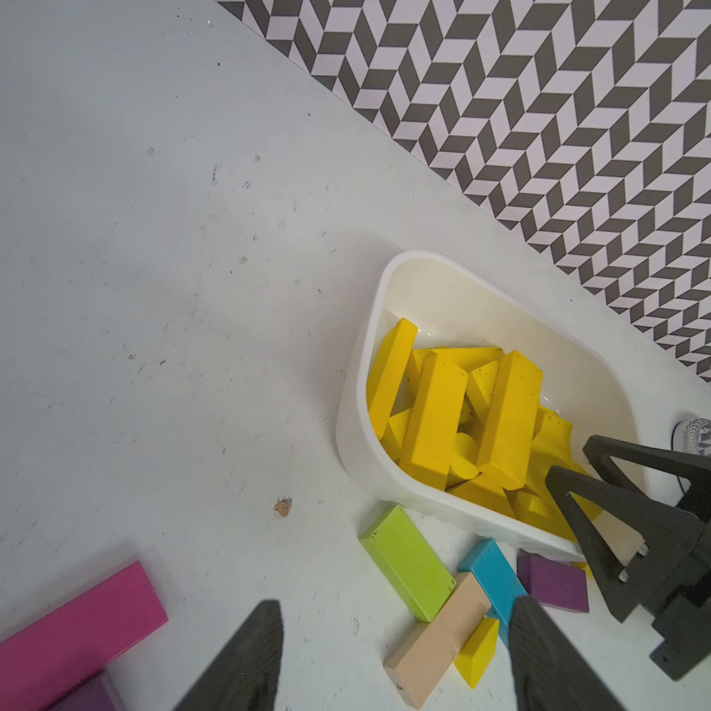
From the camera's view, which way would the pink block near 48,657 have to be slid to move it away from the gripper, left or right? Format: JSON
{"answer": "left"}

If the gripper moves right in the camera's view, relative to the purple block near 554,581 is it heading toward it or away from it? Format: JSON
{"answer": "toward it"}

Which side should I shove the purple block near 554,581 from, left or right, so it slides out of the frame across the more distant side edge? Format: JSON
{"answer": "right"}

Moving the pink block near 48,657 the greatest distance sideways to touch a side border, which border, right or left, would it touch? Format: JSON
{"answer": "right"}

